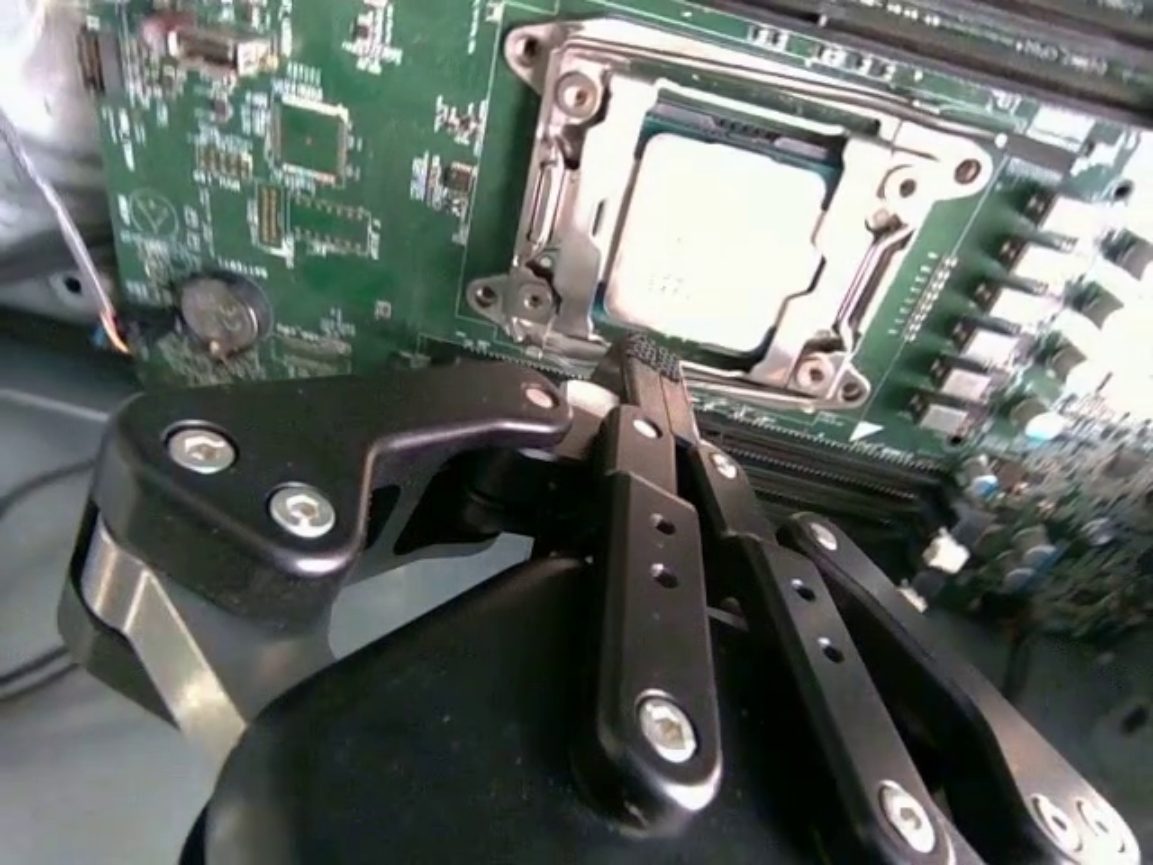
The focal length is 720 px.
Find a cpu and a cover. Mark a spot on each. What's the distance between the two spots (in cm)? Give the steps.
Cpu: at (719, 244), depth: about 15.4 cm
Cover: at (561, 200), depth: about 15.4 cm
Gap across the image: about 3.6 cm
Depth gap = 15.4 - 15.4 = 0.0 cm
Distance = sqrt(gap across the image^2 + depth gap^2) = sqrt(3.6^2 + 0.0^2) = 3.6 cm
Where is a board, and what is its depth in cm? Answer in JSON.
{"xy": [344, 163], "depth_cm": 16.2}
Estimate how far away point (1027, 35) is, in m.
0.130
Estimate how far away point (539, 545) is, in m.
0.115
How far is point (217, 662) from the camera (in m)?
0.066
